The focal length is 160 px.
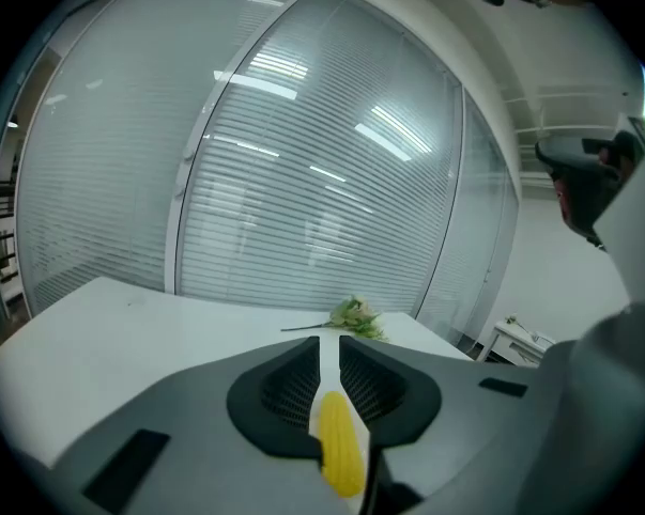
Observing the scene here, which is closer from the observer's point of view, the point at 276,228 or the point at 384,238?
the point at 276,228

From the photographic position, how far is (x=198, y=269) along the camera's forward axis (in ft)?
1.315

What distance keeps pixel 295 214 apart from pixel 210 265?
0.950 ft

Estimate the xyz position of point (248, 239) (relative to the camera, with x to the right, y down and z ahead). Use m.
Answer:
(-0.209, -0.051, 0.437)

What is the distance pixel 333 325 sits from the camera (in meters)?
0.452

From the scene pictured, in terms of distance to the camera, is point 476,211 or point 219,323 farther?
point 476,211

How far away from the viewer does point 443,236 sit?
72.8cm

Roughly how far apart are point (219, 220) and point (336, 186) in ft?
1.168

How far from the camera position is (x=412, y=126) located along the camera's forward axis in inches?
20.48

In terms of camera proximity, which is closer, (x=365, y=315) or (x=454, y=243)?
(x=365, y=315)

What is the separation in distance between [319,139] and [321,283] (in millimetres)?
467

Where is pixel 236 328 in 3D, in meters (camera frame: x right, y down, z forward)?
(-0.202, 0.166, 0.338)

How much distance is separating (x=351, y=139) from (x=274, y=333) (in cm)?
62.1

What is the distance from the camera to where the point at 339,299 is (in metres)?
0.598

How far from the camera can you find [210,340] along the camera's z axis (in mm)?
272

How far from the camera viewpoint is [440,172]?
2.068 feet

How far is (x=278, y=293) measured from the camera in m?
0.506
